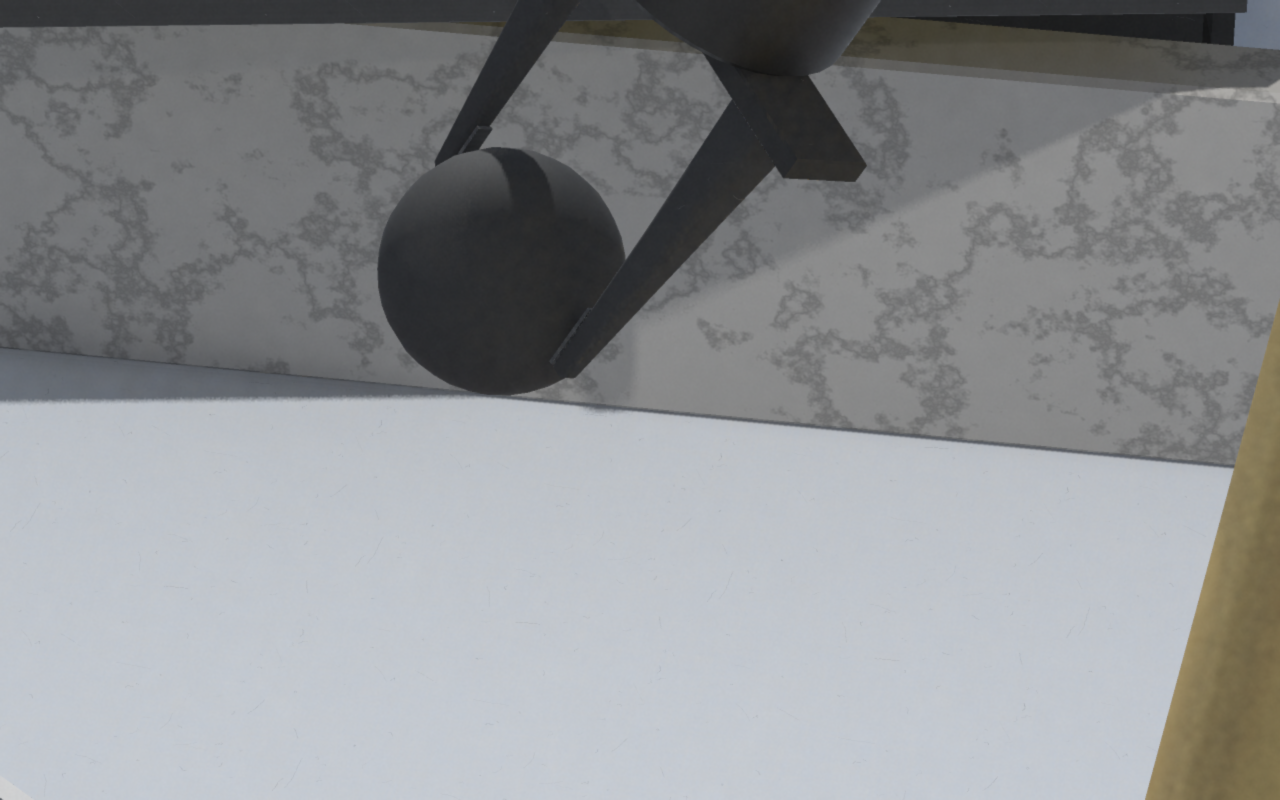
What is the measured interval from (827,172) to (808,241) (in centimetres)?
189.6

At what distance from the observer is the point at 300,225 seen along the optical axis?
10.244 feet

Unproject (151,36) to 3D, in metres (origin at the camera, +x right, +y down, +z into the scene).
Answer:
(-0.274, -0.204, 3.066)

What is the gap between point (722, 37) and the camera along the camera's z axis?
1.168m

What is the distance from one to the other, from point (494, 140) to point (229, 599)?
298mm

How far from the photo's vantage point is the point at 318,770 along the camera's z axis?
2894 mm

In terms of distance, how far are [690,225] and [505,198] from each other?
0.051 m

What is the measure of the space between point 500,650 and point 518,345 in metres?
1.755

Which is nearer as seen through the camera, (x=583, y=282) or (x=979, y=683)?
(x=583, y=282)

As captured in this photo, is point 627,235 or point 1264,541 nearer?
point 1264,541

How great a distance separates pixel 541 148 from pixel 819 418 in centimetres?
23.1

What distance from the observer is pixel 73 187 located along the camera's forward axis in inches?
123.45

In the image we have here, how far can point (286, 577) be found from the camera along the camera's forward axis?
3.032 metres

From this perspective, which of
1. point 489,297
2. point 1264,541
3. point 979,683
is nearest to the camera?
point 1264,541

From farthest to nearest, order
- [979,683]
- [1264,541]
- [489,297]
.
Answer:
[979,683]
[489,297]
[1264,541]

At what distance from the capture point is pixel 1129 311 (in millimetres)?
3054

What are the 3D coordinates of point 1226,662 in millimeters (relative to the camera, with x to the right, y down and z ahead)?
(113, 50, 1051)

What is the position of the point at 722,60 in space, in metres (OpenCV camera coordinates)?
(0.018, -0.073, 1.174)

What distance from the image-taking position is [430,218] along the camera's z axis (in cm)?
122.9

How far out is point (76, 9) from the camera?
2.914 m

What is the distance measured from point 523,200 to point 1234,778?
0.815 feet

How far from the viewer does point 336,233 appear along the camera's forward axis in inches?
122.87

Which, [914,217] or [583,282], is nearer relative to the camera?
[583,282]
